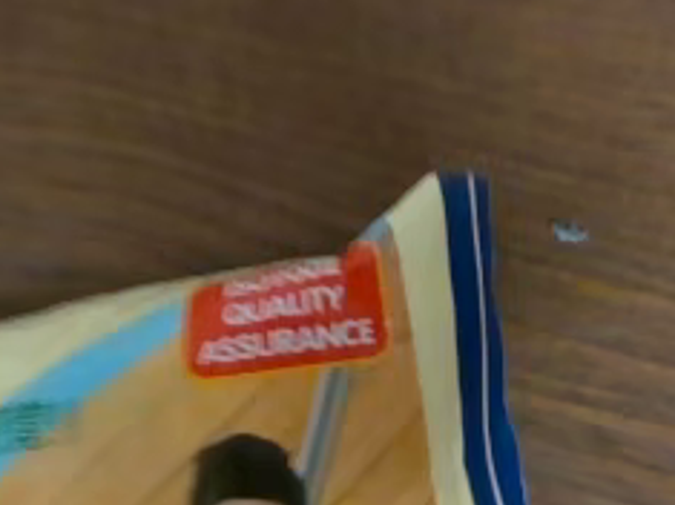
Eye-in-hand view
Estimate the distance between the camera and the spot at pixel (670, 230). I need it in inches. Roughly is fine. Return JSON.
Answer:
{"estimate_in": 6}
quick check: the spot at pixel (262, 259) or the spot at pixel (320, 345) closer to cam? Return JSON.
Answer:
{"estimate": "spot at pixel (320, 345)"}
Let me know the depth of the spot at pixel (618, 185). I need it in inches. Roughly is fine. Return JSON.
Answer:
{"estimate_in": 6}
